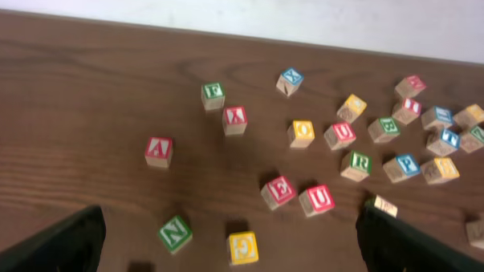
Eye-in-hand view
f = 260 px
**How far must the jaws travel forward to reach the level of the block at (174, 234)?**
about 0.138 metres

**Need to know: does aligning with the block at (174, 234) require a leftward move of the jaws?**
yes

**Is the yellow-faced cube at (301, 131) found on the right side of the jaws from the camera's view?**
yes

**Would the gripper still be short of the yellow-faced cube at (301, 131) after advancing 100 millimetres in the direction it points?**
yes

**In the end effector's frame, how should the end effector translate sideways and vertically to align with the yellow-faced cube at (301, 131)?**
right 0.106 metres / down 0.102 metres

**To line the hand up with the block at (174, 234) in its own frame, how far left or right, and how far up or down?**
left 0.061 metres / down 0.163 metres

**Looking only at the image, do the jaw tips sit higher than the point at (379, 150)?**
no

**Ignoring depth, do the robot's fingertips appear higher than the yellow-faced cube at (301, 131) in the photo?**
no

